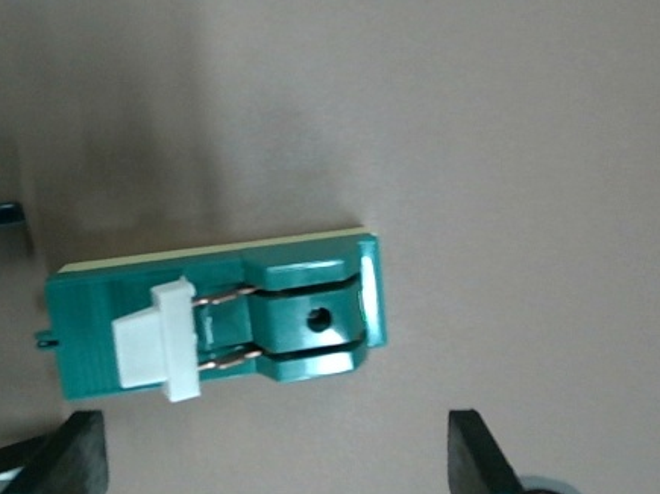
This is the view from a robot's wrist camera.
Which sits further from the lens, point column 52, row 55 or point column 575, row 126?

That's point column 575, row 126.

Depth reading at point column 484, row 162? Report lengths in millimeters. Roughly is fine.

About 250 millimeters.

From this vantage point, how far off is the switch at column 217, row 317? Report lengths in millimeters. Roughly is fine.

Depth: 206 millimeters.

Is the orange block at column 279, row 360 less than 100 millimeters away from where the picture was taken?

No orange block in view, so I can't say.

